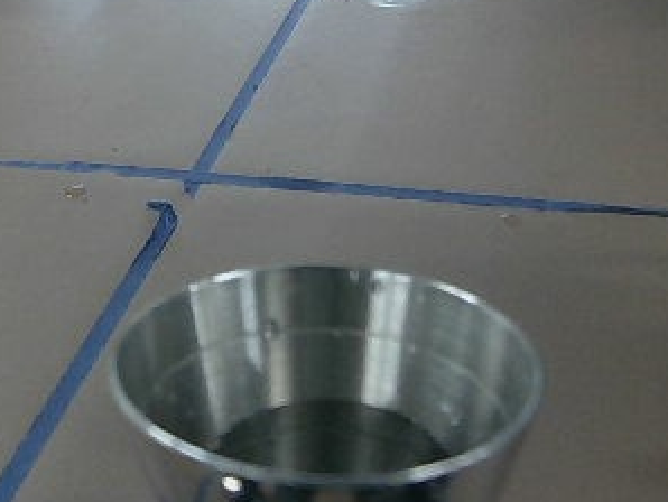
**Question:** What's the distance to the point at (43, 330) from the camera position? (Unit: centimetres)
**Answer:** 46.0

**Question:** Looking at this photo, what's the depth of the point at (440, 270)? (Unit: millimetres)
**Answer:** 489

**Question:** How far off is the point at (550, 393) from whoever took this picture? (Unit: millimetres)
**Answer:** 421

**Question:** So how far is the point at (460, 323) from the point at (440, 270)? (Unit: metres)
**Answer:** 0.239

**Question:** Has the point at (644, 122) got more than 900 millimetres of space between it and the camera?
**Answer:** No

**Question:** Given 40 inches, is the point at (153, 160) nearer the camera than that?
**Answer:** Yes

